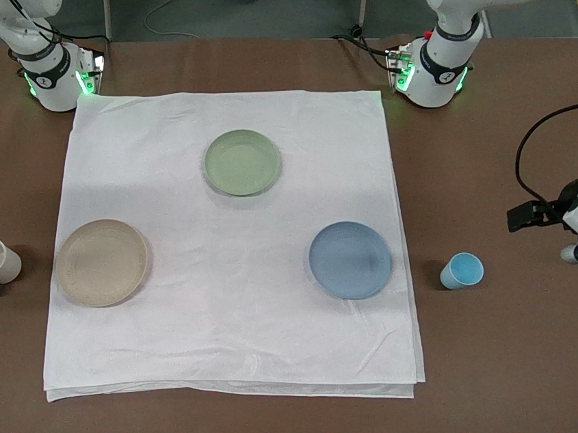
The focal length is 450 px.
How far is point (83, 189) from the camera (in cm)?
119.2
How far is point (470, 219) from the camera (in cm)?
115.6
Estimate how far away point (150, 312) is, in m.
1.078
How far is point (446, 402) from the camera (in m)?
0.999
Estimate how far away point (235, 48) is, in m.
1.350
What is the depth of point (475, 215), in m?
1.159
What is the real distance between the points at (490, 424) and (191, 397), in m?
0.659
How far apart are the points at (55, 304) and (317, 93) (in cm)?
90.8
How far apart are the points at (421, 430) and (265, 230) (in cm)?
57.7
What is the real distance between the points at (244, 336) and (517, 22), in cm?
247.7
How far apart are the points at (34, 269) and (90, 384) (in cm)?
33.7
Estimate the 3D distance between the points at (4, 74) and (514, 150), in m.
1.480
